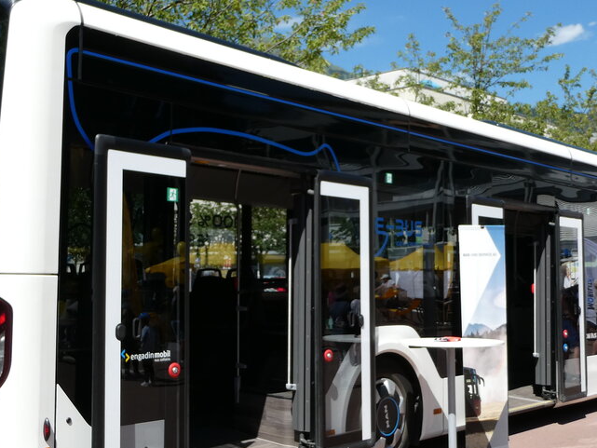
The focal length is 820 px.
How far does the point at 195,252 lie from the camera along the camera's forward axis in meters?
7.41

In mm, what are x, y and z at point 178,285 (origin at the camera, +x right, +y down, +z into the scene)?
(-771, 394, 5234)

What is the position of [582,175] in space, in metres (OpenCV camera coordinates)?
(3.39, -0.57, 10.12)

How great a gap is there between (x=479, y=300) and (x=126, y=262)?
349 cm

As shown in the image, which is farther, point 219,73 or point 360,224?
point 360,224

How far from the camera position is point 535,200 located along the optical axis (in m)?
9.10

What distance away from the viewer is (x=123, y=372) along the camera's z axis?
4819 mm

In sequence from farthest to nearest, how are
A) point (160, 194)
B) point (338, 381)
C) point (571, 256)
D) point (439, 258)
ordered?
point (571, 256), point (439, 258), point (338, 381), point (160, 194)

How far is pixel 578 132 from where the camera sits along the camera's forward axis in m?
23.8

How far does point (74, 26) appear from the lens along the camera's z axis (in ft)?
15.6

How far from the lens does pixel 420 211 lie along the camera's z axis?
7.45 m

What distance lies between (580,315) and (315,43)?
20.7ft

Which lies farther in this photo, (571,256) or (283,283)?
(571,256)

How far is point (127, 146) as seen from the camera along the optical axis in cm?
492

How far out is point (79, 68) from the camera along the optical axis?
4773 mm

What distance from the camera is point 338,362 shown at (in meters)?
6.40

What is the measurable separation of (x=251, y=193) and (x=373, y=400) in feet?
7.05

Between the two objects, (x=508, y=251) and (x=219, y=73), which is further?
(x=508, y=251)

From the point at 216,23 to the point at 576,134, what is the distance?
15.0 metres

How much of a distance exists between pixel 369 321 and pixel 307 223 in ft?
3.21

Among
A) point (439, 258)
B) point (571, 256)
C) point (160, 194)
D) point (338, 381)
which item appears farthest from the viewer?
point (571, 256)

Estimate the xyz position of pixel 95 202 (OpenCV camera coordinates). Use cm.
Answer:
(-119, -13, 475)

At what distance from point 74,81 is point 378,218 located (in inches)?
121
